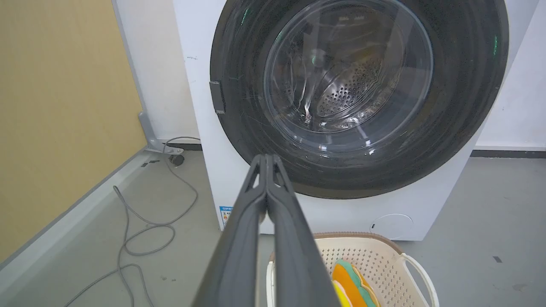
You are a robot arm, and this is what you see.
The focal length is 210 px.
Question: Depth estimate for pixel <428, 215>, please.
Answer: 54.0 centimetres.

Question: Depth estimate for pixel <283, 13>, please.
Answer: 34.0 centimetres.

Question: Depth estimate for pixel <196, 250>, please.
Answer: 63.8 centimetres.

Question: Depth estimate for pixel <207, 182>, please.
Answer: 92.0 centimetres.

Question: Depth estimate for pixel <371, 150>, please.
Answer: 44.2 centimetres.

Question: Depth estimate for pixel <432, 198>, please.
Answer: 50.9 centimetres.

